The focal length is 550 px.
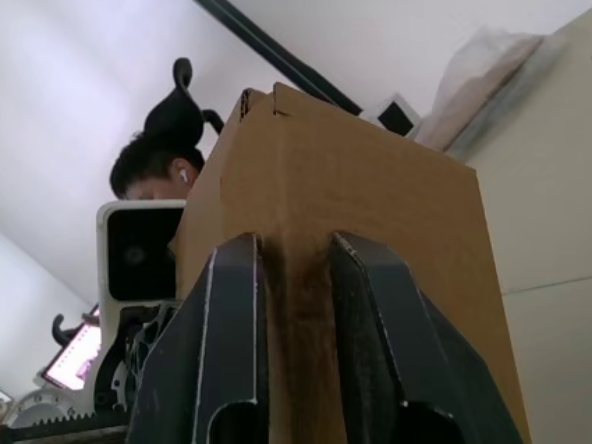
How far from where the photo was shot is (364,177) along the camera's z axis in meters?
0.121

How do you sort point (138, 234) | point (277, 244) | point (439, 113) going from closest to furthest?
point (277, 244) → point (138, 234) → point (439, 113)

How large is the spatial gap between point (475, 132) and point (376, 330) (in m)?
0.537

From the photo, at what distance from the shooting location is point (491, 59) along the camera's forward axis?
59.3 centimetres

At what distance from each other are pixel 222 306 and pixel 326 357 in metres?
0.030

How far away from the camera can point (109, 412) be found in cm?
18.8

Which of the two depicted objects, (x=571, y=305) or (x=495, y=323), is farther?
(x=571, y=305)

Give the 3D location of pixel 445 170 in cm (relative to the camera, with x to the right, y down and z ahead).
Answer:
(3.9, -1.4, 14.4)

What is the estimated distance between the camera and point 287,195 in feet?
0.340

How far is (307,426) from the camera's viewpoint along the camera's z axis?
0.290 feet

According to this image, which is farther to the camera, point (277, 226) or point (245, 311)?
point (277, 226)

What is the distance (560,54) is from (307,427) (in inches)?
22.13

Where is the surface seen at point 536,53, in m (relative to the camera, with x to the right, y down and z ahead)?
(0.246, -0.172, 0.559)

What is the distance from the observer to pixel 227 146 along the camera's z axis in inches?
5.11

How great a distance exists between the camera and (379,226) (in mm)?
118

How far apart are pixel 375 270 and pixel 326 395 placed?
0.085 feet

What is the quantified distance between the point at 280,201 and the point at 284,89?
27 millimetres

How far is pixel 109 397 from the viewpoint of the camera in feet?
0.653

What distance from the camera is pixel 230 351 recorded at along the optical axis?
65 millimetres

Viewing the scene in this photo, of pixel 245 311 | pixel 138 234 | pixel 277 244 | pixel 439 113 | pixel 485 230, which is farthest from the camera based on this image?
pixel 439 113

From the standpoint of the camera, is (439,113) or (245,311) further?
(439,113)

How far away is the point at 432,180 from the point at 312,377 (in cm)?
6.7

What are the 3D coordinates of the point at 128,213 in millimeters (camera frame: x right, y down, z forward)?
(-70, -4, 225)
